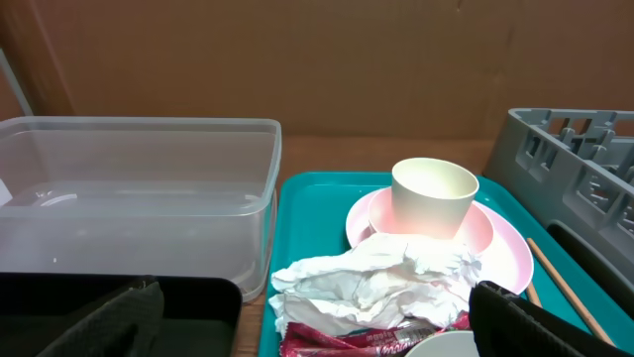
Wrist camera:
To get the teal plastic serving tray at 320,193 over to the red-and-white wrapper at 307,342, would it have to move closer to the camera or farther from the camera?

Closer.

If the robot picked up the teal plastic serving tray at 320,193, which way would it have to carry it in the image to reach the red-and-white wrapper at 307,342, down or up?

Down.

With a reach of 6 inches from the fingertips, would the gripper be unable to touch the pink plate at 507,258 without moving the arm? Return a boolean.

True

Direction check: does moving the pink plate at 507,258 to the teal plastic serving tray at 320,193 mean going left or right in the image?

Left.

